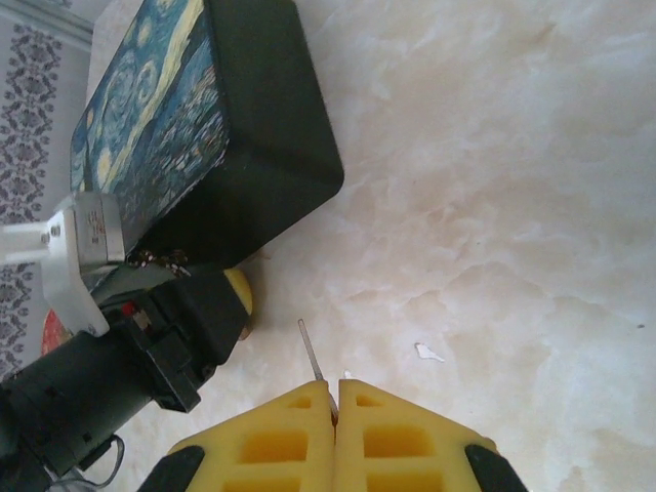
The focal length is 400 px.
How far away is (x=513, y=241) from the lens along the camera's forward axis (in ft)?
0.573

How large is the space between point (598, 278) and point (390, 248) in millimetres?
97

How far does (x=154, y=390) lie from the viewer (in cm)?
22.1

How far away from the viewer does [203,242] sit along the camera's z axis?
261 millimetres

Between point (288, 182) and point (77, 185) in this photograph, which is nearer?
point (288, 182)

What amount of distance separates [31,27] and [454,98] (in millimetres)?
819

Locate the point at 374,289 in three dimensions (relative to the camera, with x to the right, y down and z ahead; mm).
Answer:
(26, 22, 223)

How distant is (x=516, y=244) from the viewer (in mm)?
174

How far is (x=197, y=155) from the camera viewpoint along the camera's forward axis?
201 mm

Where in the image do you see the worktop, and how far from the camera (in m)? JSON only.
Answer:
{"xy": [492, 205], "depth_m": 0.183}

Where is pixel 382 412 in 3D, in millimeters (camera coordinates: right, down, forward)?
(10, 30, 74)

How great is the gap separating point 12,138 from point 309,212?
2.218 ft

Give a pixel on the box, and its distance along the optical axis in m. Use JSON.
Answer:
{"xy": [205, 132], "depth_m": 0.199}

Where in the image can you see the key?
(312, 354)

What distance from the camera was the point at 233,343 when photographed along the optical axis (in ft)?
0.825

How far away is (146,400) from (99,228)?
0.321 feet

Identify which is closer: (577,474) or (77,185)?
(577,474)

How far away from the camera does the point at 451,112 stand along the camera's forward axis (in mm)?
202

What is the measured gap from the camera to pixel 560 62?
169 millimetres

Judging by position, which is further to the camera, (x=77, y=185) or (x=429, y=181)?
(x=77, y=185)
